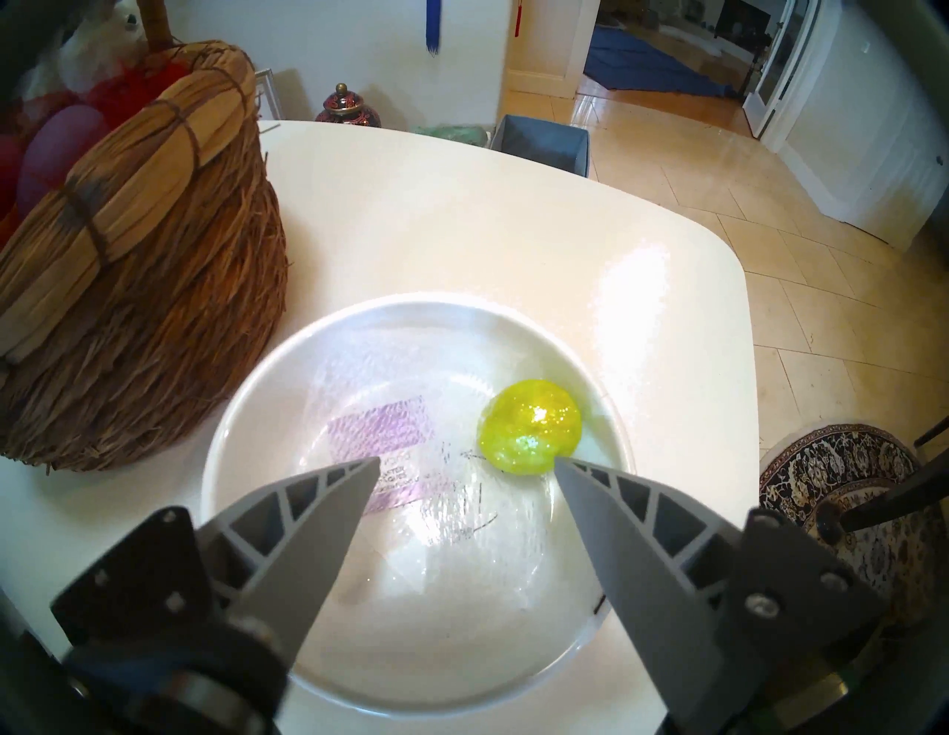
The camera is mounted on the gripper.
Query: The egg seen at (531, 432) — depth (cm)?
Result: Depth: 12 centimeters.
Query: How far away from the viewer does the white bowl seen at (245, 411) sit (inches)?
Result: The depth is 5 inches.
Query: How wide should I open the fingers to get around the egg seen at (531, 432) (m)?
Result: 0.04 meters or so.
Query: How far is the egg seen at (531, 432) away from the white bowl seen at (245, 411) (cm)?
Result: Estimated: 10 centimeters.
